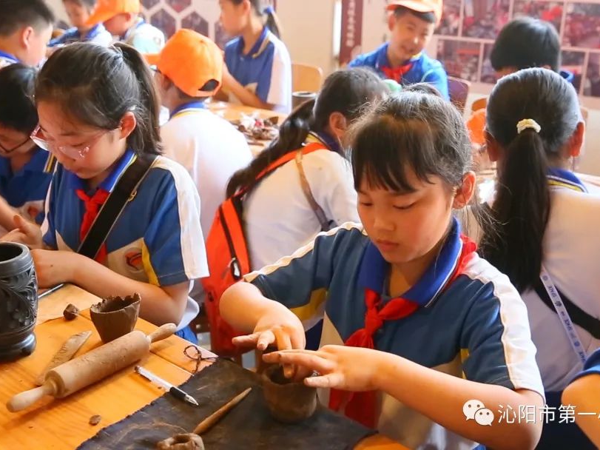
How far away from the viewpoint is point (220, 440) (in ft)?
3.09

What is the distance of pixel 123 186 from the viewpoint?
1593 millimetres

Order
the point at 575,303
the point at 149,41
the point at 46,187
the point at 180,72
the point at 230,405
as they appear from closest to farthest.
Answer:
1. the point at 230,405
2. the point at 575,303
3. the point at 46,187
4. the point at 180,72
5. the point at 149,41

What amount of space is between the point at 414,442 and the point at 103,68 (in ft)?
3.41

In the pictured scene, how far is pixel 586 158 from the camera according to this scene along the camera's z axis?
422 centimetres

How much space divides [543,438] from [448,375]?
2.45 feet

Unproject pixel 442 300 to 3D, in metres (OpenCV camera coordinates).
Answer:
(0.26, 0.14, 1.23)

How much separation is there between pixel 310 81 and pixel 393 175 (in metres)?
3.60

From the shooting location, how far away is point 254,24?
13.8ft

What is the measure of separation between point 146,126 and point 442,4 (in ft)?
9.50

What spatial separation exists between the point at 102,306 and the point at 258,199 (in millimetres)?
987

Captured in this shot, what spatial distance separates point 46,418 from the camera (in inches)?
38.5

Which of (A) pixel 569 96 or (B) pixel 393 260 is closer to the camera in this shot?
(B) pixel 393 260

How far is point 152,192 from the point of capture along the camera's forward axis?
160 cm

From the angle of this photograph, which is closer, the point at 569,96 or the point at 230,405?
the point at 230,405

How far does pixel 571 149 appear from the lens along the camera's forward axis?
1857 mm

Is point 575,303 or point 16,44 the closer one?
point 575,303

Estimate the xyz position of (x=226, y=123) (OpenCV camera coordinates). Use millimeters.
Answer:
(-290, -400, 2660)

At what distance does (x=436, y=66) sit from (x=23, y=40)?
2128mm

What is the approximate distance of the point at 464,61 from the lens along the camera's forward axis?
14.8 ft

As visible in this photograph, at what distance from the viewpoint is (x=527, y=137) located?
1.74m

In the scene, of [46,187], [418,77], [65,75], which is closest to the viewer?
[65,75]

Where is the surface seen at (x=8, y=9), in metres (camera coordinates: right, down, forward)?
(-1.34, -0.99, 3.04)
